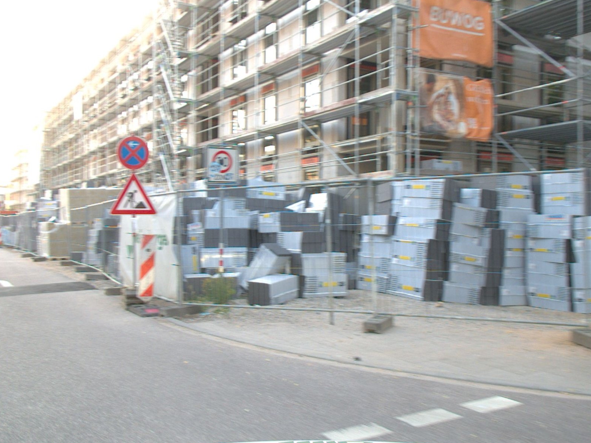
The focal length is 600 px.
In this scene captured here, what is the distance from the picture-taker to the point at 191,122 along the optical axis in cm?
3052

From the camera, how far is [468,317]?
11.2m

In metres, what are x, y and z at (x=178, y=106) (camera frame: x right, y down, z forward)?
(-5.11, -4.81, 26.34)

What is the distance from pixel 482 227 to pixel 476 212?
1.39ft

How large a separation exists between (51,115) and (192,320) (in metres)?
59.0

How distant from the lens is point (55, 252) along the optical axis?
2507 centimetres

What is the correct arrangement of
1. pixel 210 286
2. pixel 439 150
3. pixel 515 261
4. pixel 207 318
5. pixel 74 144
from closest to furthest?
pixel 207 318 → pixel 210 286 → pixel 515 261 → pixel 439 150 → pixel 74 144

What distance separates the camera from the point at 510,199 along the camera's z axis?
1361 cm

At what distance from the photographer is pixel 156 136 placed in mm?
35782

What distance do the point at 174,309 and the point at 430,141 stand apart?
27.3 feet

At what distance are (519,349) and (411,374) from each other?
6.10 feet

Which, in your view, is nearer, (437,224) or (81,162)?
(437,224)

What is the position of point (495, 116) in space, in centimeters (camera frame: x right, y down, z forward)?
(554, -277, 1667)

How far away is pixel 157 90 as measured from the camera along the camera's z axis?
107ft

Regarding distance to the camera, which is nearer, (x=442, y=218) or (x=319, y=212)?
(x=442, y=218)

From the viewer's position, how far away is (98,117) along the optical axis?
44022 mm

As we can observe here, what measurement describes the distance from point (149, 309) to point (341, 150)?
29.9 feet

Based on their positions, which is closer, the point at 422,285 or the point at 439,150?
the point at 422,285

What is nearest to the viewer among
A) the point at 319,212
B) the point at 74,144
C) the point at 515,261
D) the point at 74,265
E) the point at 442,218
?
the point at 442,218

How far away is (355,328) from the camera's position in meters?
9.13

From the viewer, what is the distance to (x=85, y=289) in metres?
15.6

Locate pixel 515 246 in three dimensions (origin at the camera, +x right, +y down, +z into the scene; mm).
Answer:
(4901, 524, 13459)

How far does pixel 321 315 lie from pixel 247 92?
1489cm
